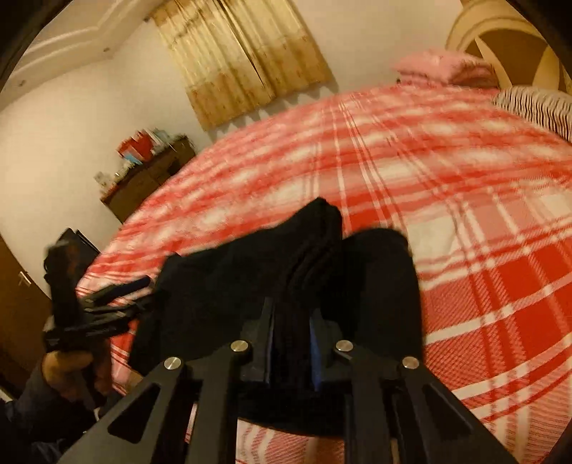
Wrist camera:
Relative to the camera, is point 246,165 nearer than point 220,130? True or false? true
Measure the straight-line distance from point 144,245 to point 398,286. approximately 55.5 centimeters
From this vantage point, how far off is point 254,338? approximately 8.3 centimeters
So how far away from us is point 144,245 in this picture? approximately 47.3 centimeters
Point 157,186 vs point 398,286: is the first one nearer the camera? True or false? false
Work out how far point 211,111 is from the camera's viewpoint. approximately 203.2 centimeters
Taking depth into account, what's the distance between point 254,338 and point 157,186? approximately 232.2 centimeters
